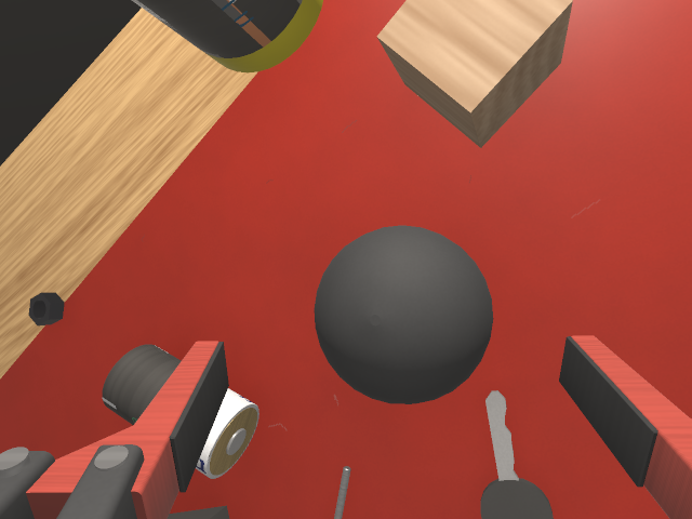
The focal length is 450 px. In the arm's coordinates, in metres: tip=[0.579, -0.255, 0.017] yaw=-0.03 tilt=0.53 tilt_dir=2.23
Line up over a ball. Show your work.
Ball: pixel (403, 315)
Spot straight below the gripper: (411, 349)
Offset right in the picture ~ -0.001 m
Offset up in the picture ~ 0.009 m
Picture right, in the arm's axes = (cos(yaw), sin(yaw)) = (cos(-0.03), sin(-0.03)) = (1.000, -0.030)
Picture up, in the arm's axes = (-sin(yaw), cos(yaw)) = (0.030, 1.000)
Move = offset right * picture right + offset up * picture up = -0.001 * (1.000, -0.030) + 0.009 * (0.030, 1.000) = (-0.001, 0.009) m
Target = tip + move = (0.579, -0.255) + (-0.001, 0.009) = (0.578, -0.246) m
Length of the move = sqrt((-0.001)**2 + 0.009**2) = 0.009 m
Lined up before the move (within 0.02 m)? 0.009 < 0.02, so yes
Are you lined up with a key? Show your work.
Key: pixel (508, 487)
Spot straight below the gripper: (411, 349)
Offset right in the picture ~ 0.023 m
Offset up in the picture ~ -0.056 m
Picture right, in the arm's axes = (cos(yaw), sin(yaw)) = (cos(-0.03), sin(-0.03)) = (1.000, -0.030)
Picture up, in the arm's axes = (-sin(yaw), cos(yaw)) = (0.030, 1.000)
Move = offset right * picture right + offset up * picture up = 0.023 * (1.000, -0.030) + (-0.056) * (0.030, 1.000) = (0.021, -0.057) m
Target = tip + move = (0.579, -0.255) + (0.021, -0.057) = (0.600, -0.312) m
Length of the move = sqrt(0.021**2 + (-0.057)**2) = 0.061 m
Lined up (within 0.02 m)? 0.061 >= 0.02, so no
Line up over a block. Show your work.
Block: pixel (476, 55)
Spot straight below the gripper: (411, 349)
Offset right in the picture ~ 0.019 m
Offset up in the picture ~ 0.087 m
Picture right, in the arm's axes = (cos(yaw), sin(yaw)) = (cos(-0.03), sin(-0.03)) = (1.000, -0.030)
Picture up, in the arm's axes = (-sin(yaw), cos(yaw)) = (0.030, 1.000)
Move = offset right * picture right + offset up * picture up = 0.019 * (1.000, -0.030) + 0.087 * (0.030, 1.000) = (0.022, 0.086) m
Target = tip + move = (0.579, -0.255) + (0.022, 0.086) = (0.601, -0.169) m
Length of the move = sqrt(0.022**2 + 0.086**2) = 0.089 m
Lined up before the move (within 0.02 m)? 0.089 >= 0.02, so no
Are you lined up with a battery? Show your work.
Battery: pixel (146, 382)
Spot straight below the gripper: (411, 349)
Offset right in the picture ~ -0.120 m
Offset up in the picture ~ -0.022 m
Picture right, in the arm's axes = (cos(yaw), sin(yaw)) = (cos(-0.03), sin(-0.03)) = (1.000, -0.030)
Picture up, in the arm's axes = (-sin(yaw), cos(yaw)) = (0.030, 1.000)
Move = offset right * picture right + offset up * picture up = -0.120 * (1.000, -0.030) + (-0.022) * (0.030, 1.000) = (-0.121, -0.018) m
Target = tip + move = (0.579, -0.255) + (-0.121, -0.018) = (0.458, -0.273) m
Length of the move = sqrt((-0.121)**2 + (-0.018)**2) = 0.122 m
Lined up (within 0.02 m)? 0.122 >= 0.02, so no
